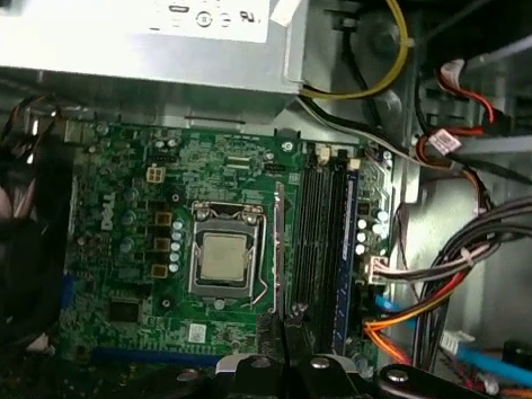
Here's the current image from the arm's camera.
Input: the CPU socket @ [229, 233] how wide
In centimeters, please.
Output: 4.9 centimeters
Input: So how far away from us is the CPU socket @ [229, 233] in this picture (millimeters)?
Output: 314 millimeters
